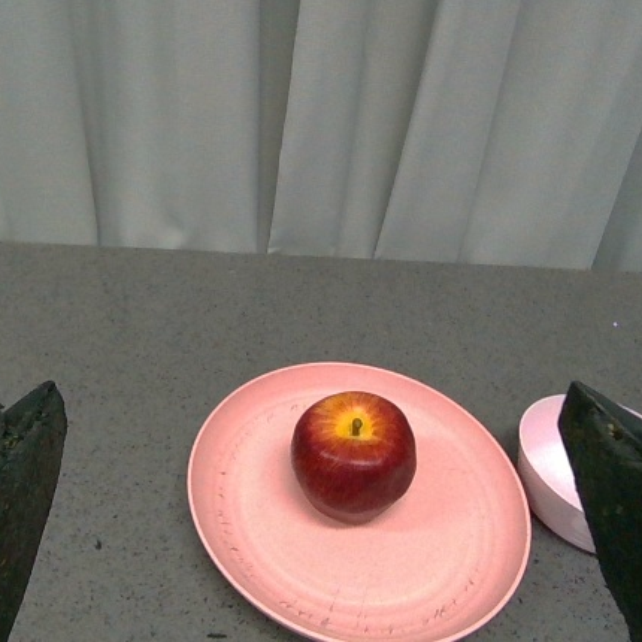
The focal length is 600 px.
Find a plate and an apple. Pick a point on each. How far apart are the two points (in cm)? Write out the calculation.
Plate: at (423, 574), depth ≈ 37.0 cm
Apple: at (353, 439), depth ≈ 36.9 cm
Gap in the image plane ≈ 9.6 cm
Depth gap = 37.0 - 36.9 = 0.1 cm
Distance = sqrt(gap in the image plane^2 + depth gap^2) = sqrt(9.6^2 + 0.1^2) = 9.6 cm
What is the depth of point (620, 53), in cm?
58.2
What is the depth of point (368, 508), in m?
0.37
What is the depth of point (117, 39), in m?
0.59
